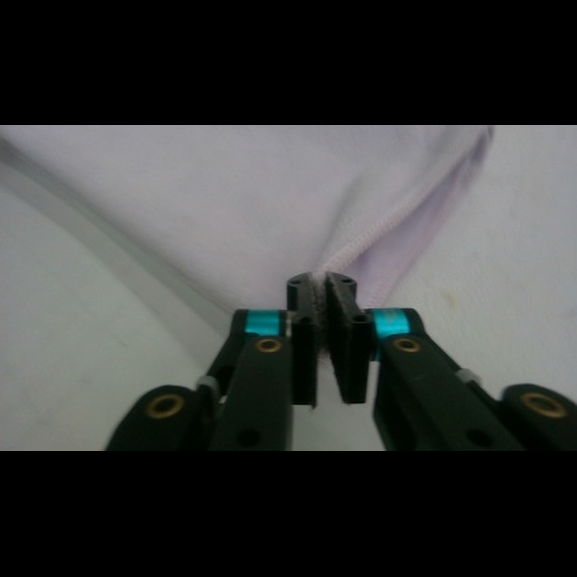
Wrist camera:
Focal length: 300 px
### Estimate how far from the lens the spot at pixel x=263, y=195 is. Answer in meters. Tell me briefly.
Estimated at 0.200 metres.

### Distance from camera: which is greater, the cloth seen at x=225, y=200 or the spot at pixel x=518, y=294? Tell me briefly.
The more distant is the cloth seen at x=225, y=200.

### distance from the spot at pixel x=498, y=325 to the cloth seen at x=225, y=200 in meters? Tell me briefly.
roughly 0.172 metres

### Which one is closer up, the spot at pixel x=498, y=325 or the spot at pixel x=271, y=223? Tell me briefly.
The spot at pixel x=498, y=325, I think.

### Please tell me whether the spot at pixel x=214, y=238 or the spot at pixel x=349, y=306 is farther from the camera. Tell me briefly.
The spot at pixel x=214, y=238, by depth.

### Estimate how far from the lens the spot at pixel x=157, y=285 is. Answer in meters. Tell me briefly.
The camera is 0.170 metres from the spot at pixel x=157, y=285.

